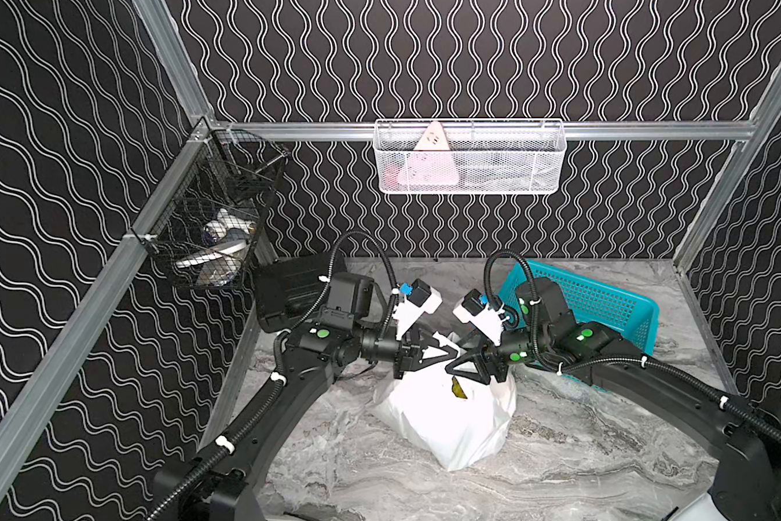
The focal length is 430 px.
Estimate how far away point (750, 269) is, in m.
0.976
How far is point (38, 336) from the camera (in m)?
0.565
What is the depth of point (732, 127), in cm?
95.5
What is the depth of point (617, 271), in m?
1.216
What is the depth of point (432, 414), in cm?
80.6
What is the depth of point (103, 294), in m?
0.638
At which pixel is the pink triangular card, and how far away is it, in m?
(431, 161), 0.905 m
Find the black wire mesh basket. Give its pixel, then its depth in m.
(205, 226), 0.858 m
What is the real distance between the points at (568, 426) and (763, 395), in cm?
42.8
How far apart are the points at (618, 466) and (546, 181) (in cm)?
60.7
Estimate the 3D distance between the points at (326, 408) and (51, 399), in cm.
47.4
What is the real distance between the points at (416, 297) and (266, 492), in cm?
52.6
